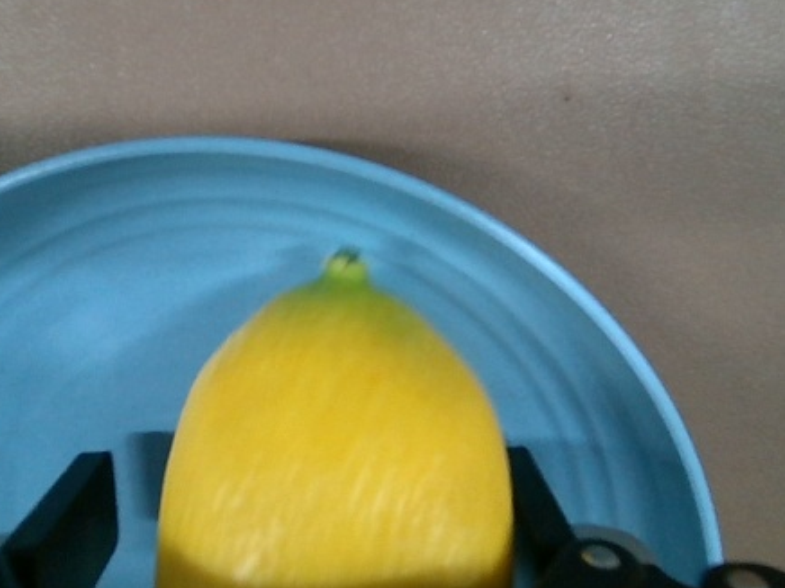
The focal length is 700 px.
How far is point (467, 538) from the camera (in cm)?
9.8
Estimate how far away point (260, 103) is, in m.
0.148
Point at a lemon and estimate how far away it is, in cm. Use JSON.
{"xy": [335, 468], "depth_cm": 9.6}
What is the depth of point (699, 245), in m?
0.150
